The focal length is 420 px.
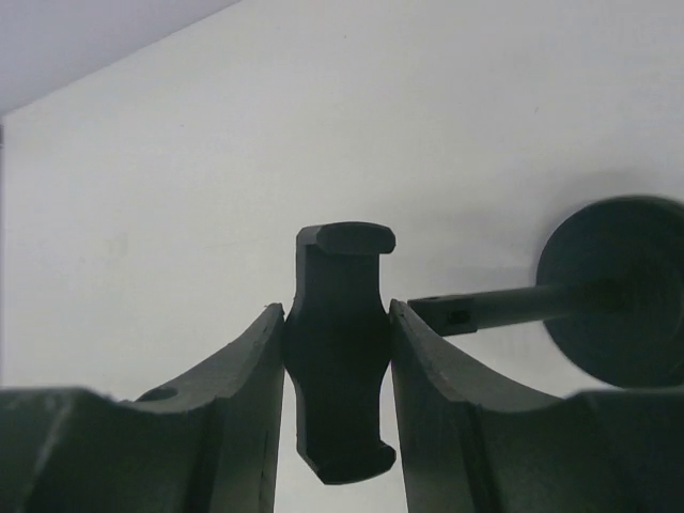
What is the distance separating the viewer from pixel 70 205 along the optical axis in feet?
1.809

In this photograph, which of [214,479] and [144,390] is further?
[144,390]

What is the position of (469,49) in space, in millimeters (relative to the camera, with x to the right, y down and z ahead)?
(100, -168, 328)

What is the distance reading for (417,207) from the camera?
339mm

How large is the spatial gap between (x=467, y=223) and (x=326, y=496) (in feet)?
0.852

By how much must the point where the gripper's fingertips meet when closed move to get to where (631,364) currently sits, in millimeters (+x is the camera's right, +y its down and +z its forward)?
(163, 40, 83)

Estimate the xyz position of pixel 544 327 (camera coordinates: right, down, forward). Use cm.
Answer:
(14.2, 4.6, 29.3)

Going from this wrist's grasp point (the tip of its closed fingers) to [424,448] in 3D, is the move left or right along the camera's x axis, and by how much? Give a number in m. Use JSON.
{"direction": "right", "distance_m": 0.017}

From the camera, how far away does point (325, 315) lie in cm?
13.2

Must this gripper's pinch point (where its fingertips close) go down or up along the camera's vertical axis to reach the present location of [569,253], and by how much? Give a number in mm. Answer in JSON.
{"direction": "up", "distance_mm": 23}

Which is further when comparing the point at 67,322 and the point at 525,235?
the point at 67,322

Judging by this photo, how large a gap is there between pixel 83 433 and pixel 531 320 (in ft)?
0.733

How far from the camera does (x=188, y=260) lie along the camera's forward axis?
448 mm

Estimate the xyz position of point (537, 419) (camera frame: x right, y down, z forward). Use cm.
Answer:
(1.9, 1.6, 4.1)

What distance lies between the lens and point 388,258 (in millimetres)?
347

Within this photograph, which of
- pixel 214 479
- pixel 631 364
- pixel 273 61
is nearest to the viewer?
pixel 214 479

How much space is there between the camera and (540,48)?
305mm

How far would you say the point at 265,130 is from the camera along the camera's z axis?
412mm

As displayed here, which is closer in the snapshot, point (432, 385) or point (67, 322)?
point (432, 385)

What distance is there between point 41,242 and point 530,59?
634mm

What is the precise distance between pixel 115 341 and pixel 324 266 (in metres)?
0.456

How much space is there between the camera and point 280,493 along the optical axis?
37.9 cm

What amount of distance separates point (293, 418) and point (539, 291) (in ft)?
0.814

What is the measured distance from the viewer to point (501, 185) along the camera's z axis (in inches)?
12.26

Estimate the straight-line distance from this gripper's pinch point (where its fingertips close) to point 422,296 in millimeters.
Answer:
194

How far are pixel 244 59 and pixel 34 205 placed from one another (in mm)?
396

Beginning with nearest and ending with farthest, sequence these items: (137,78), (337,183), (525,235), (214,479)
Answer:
(214,479) < (525,235) < (337,183) < (137,78)
